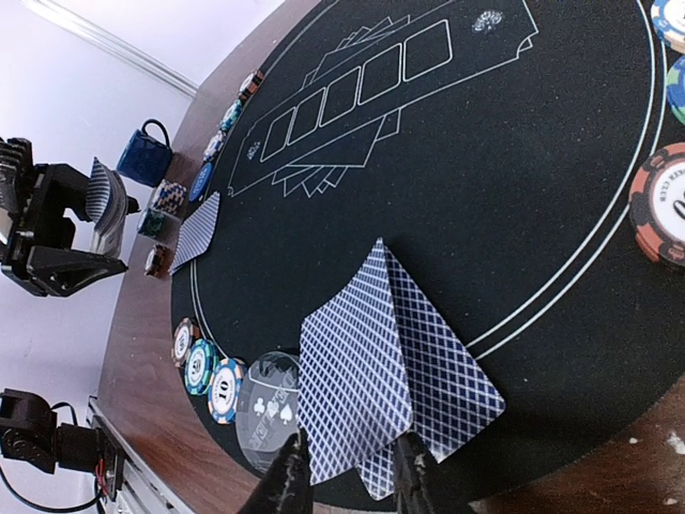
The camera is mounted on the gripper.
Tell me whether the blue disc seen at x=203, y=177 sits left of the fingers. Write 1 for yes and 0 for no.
1

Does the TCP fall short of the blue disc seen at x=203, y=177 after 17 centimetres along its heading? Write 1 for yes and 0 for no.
1

